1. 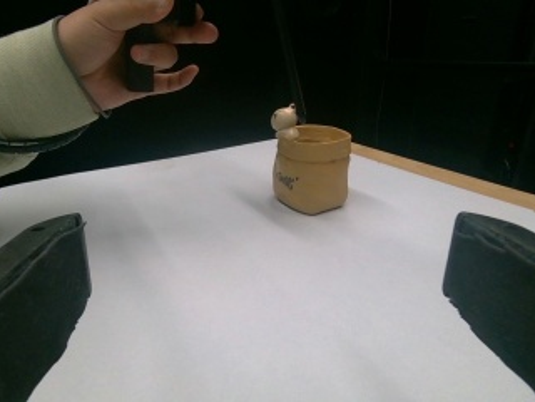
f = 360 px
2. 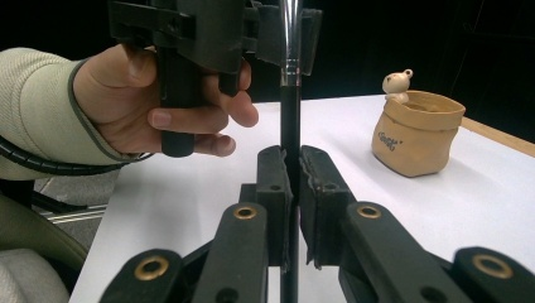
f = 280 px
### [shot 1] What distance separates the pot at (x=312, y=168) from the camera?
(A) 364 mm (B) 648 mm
A

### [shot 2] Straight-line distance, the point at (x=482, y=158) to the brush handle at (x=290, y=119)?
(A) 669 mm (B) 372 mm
B

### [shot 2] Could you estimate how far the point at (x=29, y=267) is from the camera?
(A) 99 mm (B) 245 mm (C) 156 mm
B

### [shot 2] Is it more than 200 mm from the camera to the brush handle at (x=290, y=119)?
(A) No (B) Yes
A

